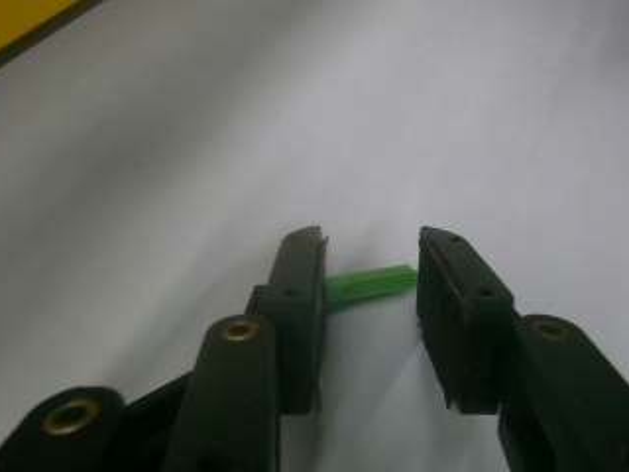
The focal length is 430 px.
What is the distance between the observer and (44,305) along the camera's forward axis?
10.9cm

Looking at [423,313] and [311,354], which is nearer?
[311,354]

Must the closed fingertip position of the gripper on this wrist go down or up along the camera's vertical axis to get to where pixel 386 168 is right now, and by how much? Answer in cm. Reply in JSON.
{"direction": "up", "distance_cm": 2.9}

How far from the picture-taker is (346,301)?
0.374ft

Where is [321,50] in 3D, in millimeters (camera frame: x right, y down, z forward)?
(3, -69, 158)

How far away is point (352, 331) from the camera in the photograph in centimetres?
11.1

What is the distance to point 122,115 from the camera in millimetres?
139

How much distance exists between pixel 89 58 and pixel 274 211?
0.09m

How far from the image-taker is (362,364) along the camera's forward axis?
0.11 meters

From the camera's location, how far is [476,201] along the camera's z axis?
0.13 metres

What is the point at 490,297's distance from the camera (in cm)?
7.0

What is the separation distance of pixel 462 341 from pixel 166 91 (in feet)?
0.41

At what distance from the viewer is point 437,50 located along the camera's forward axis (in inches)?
6.40

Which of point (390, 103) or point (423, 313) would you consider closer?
point (423, 313)

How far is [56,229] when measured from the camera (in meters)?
0.12

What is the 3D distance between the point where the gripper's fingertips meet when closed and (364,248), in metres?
0.01

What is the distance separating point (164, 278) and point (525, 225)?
0.11m

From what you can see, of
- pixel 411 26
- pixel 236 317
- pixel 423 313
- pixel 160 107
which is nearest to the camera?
pixel 236 317

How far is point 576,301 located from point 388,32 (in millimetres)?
118

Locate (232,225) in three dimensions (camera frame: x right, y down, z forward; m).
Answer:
(-0.023, -0.003, 0.123)

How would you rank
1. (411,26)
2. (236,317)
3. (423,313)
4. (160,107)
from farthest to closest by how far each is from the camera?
(411,26) > (160,107) > (423,313) > (236,317)

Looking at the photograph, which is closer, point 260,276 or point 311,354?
point 311,354

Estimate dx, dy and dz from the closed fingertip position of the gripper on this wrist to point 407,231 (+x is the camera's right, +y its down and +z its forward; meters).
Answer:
(0.014, -0.009, 0.013)

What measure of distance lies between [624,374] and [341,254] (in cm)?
8.2

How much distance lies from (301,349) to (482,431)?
0.06 meters

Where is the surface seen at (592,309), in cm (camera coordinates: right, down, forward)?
(7.9, 2.1, 11.8)

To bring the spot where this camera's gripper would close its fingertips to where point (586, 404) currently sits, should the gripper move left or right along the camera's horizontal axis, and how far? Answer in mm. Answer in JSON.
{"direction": "right", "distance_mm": 21}
